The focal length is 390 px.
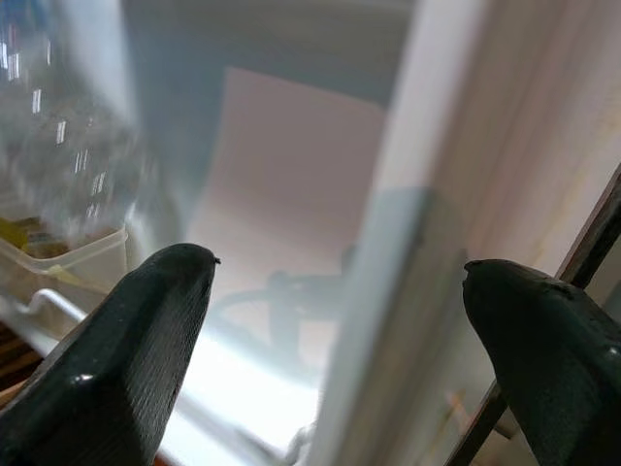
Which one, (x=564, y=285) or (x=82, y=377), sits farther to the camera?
(x=564, y=285)

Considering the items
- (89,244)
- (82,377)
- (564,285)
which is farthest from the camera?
(89,244)

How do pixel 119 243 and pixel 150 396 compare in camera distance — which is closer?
pixel 150 396

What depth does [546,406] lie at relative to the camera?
2.85 inches

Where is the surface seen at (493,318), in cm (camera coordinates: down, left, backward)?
(2.1, -4.2, -8.9)

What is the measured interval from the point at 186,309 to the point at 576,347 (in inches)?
2.86

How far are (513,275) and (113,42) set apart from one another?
241 millimetres

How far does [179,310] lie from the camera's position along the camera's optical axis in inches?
3.07

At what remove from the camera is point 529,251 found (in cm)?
12.3

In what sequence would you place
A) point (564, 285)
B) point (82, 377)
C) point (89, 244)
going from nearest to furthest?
1. point (82, 377)
2. point (564, 285)
3. point (89, 244)

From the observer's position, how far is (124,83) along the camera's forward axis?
224 millimetres

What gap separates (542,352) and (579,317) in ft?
0.03

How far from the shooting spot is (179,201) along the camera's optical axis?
23.9 cm

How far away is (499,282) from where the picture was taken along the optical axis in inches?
3.39

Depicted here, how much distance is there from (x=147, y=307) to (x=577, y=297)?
7.7cm

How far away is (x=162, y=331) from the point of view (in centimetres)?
7.0

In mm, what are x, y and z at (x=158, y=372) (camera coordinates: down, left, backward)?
(25, 27, -69)

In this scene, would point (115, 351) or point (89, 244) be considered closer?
point (115, 351)

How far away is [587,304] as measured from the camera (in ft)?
0.23

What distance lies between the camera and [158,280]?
7.4 centimetres

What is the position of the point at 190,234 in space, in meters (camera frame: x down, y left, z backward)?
(0.004, 0.074, -0.244)

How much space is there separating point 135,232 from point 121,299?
19.7 centimetres

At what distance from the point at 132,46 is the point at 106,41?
0.01 metres
